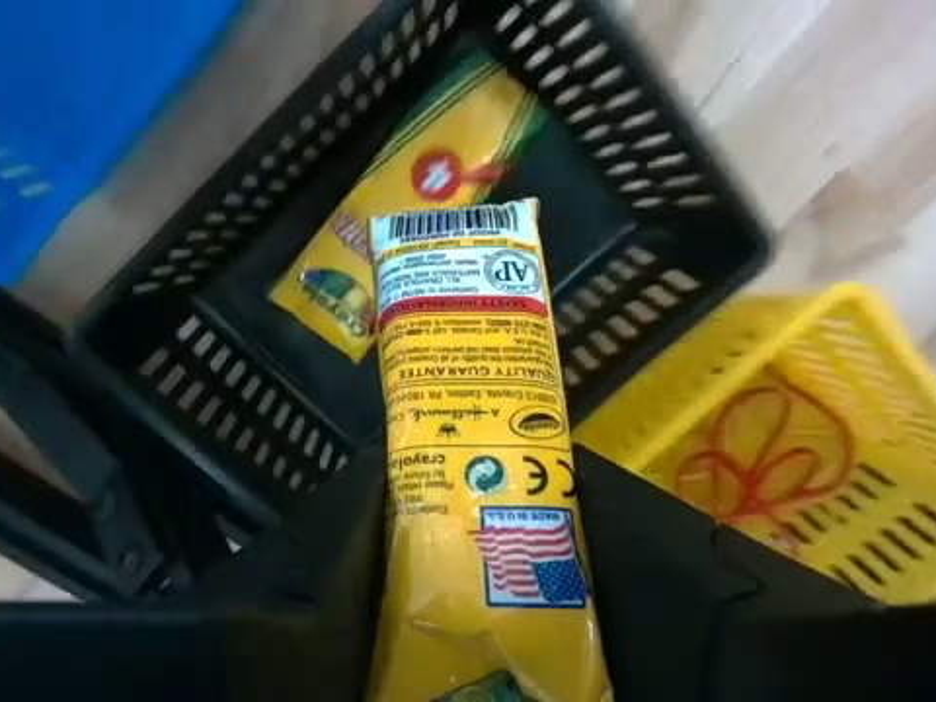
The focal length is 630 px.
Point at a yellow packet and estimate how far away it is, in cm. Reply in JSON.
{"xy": [463, 133], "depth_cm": 17.3}
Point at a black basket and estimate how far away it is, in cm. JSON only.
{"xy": [229, 377], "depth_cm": 19.7}
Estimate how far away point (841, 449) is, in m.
0.227
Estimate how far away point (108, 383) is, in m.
0.159
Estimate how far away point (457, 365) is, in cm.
9.7
